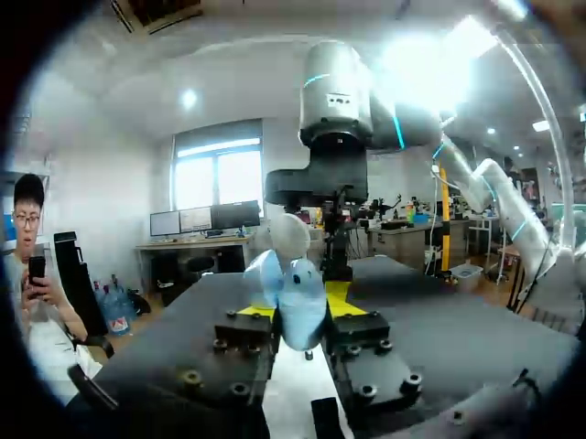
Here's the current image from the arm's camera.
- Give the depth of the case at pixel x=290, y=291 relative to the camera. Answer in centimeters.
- Approximately 10.0 centimeters.
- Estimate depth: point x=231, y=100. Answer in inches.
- 81.3 inches or so.
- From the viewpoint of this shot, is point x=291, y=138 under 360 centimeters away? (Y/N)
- Y.
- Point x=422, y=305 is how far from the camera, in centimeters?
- I'd estimate 29.2 centimeters.
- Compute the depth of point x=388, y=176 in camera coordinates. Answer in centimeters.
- Its depth is about 275.9 centimeters.
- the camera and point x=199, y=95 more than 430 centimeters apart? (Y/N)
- N.
